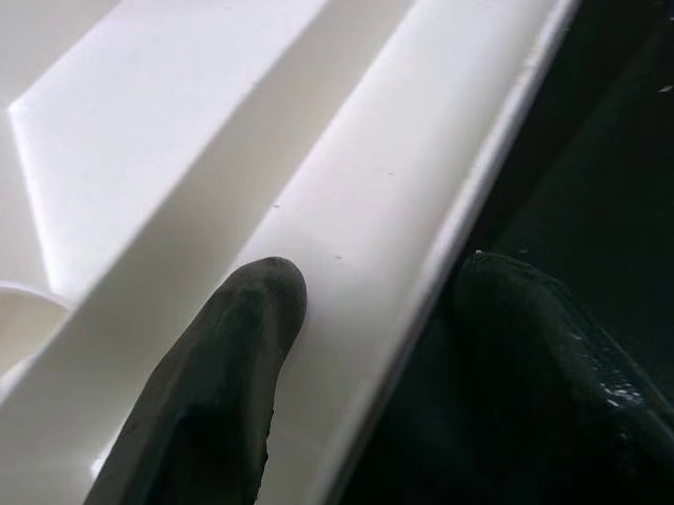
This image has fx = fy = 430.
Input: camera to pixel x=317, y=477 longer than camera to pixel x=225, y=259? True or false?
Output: false
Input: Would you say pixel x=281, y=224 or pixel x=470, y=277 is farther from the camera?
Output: Pixel x=281, y=224.
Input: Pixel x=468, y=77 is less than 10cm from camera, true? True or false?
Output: false
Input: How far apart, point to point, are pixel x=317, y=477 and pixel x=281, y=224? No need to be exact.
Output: The distance is about 7cm.
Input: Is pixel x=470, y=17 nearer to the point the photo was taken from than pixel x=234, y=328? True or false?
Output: false
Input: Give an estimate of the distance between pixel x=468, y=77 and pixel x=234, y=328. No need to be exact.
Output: I get 11cm.
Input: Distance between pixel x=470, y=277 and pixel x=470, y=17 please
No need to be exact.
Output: About 11cm apart.
